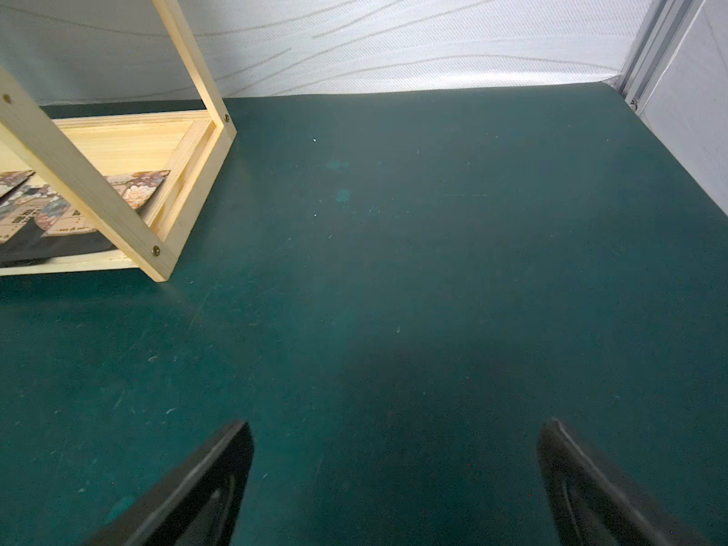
Looking at this photo, is the spot at x=604, y=132 or the spot at x=292, y=439 farther from where the picture was taken? Answer: spot at x=604, y=132
Tell me the distance from the viewpoint to the spot at x=161, y=206. Use inches. A rough figure will do. Number only. Answer: 10
When you look at this photo, can you tell me which of the two, the spot at x=122, y=139 or the spot at x=542, y=334, is positioned farther away from the camera that took it? Answer: spot at x=122, y=139
please estimate depth for the spot at x=467, y=518
Use inches. A rough figure will do. Number only. Answer: 5
Compute the depth of the spot at x=661, y=296 in camera coordinates. Use inches. A rough figure will do. Number only. Answer: 8
Straight-line distance, the spot at x=467, y=518 to the spot at x=122, y=139, in inches? A rough figure will do. Number only. Answer: 16
